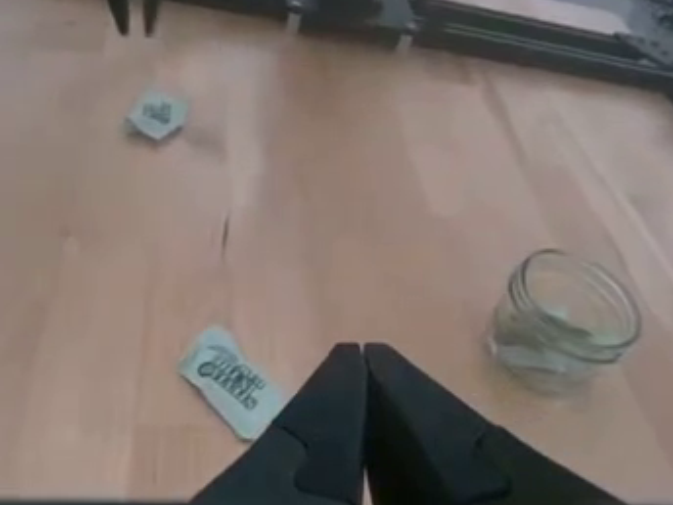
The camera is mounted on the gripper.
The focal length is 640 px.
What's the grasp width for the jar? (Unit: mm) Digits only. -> 65
